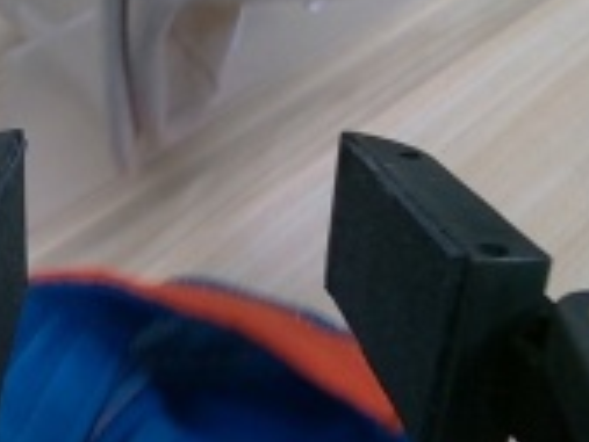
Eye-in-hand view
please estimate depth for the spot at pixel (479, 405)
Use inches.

3.5 inches

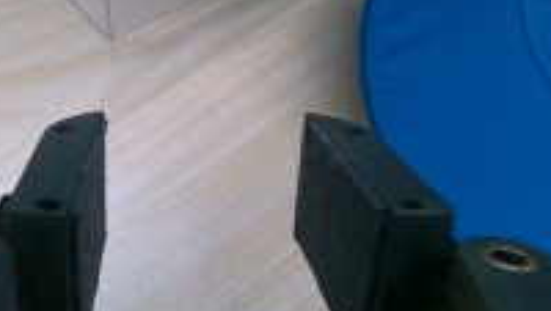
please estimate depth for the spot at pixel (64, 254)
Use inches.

3.0 inches

